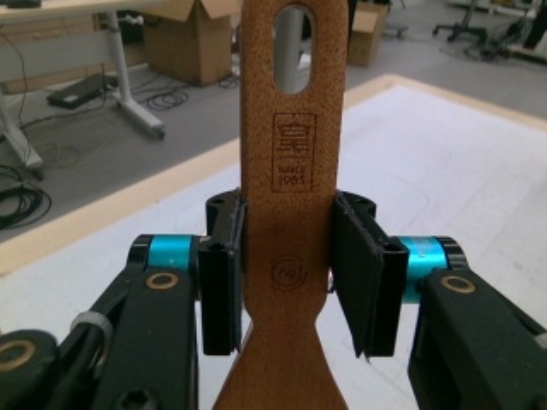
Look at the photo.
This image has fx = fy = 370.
camera-to-point [164, 99] distance (feet): 7
closer: point [180, 120] or point [229, 74]: point [180, 120]
proximity winner point [486, 69] vs point [4, 246]: point [4, 246]
point [176, 122] depth from viewpoint (feet): 6
point [441, 43] z-depth (feet): 11
